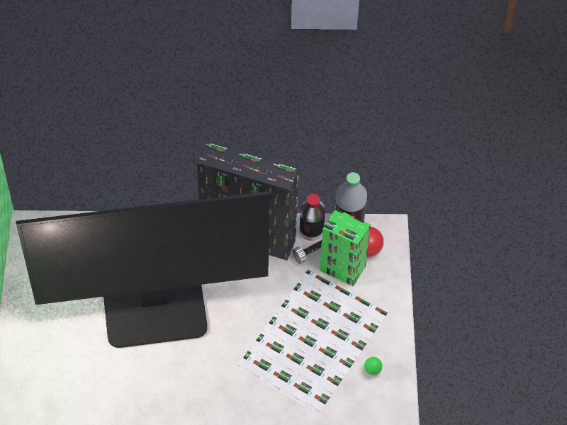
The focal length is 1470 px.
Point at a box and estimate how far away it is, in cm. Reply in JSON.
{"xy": [344, 247], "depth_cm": 319.8}
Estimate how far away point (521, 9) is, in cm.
467.6
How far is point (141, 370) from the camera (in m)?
3.179
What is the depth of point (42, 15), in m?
4.629
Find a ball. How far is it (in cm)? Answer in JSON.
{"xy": [373, 365], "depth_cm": 315.1}
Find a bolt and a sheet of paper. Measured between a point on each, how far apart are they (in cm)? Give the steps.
Bolt: pixel (302, 253), depth ≈ 331.2 cm
Sheet of paper: pixel (312, 341), depth ≈ 322.6 cm
Difference in the image plane ≈ 19.0 cm
Depth difference = 331.2 − 322.6 = 8.6 cm
Distance = √(difference in the image plane² + depth difference²) = √(19.0² + 8.6²) = 20.9 cm
